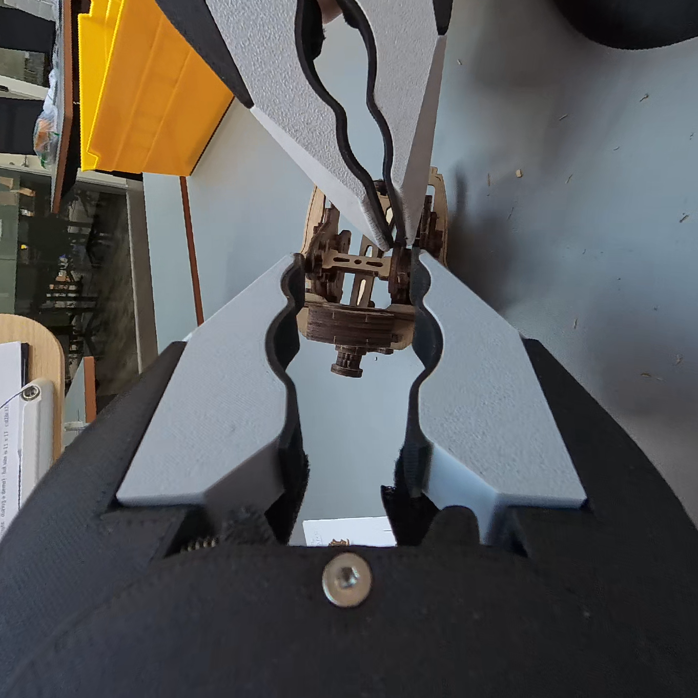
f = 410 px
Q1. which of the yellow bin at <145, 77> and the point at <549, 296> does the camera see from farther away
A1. the yellow bin at <145, 77>

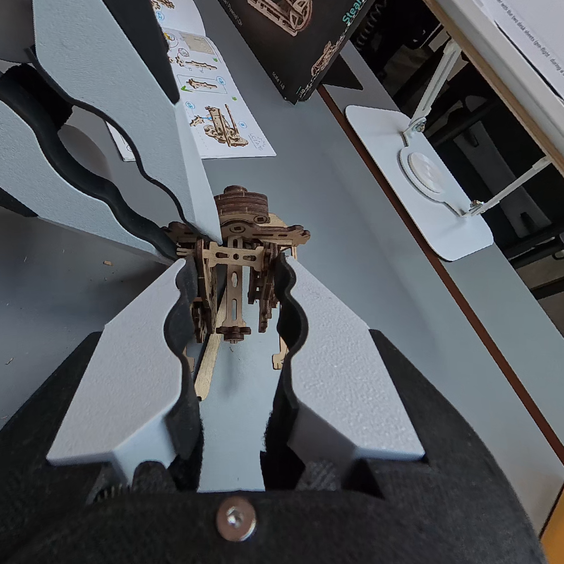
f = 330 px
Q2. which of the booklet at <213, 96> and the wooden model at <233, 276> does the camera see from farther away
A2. the booklet

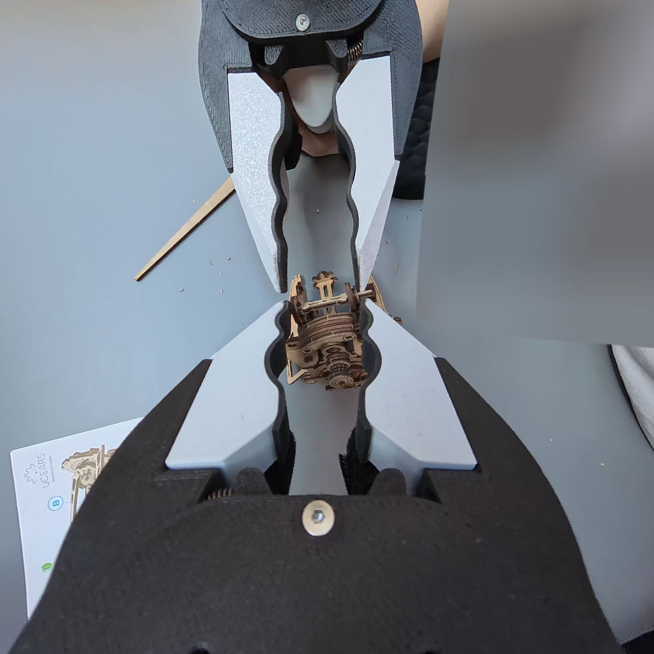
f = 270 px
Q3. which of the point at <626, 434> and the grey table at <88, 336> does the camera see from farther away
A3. the point at <626, 434>

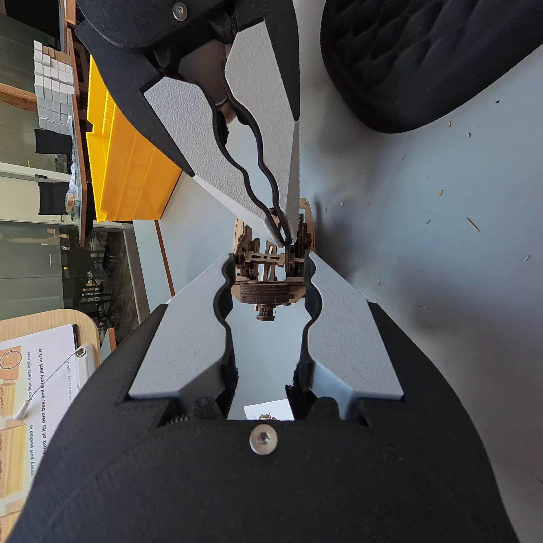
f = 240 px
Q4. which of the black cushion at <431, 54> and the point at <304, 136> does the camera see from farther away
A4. the point at <304, 136>

